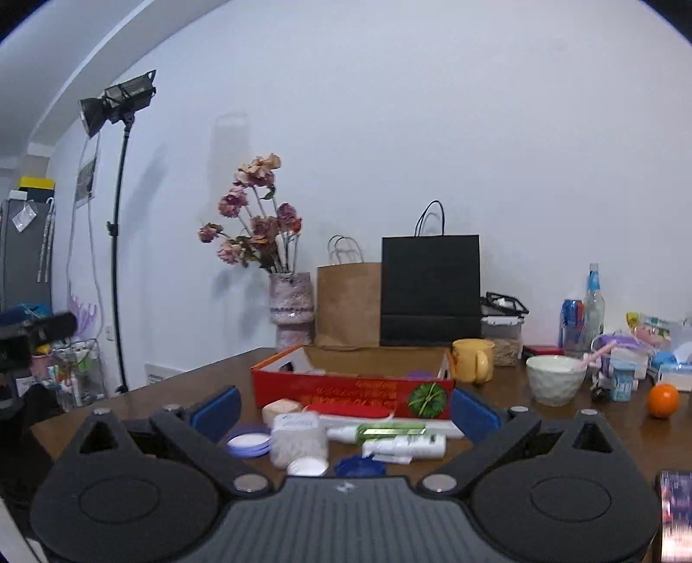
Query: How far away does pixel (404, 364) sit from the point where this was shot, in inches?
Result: The depth is 26.4 inches.
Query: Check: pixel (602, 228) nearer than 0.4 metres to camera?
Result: No.
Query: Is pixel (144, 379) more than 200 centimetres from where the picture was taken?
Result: No.
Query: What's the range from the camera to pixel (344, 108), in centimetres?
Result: I'd say 89.4 centimetres.
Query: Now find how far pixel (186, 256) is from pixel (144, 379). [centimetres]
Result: Around 69.3 centimetres.
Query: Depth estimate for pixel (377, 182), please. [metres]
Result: I'd estimate 0.888 metres.
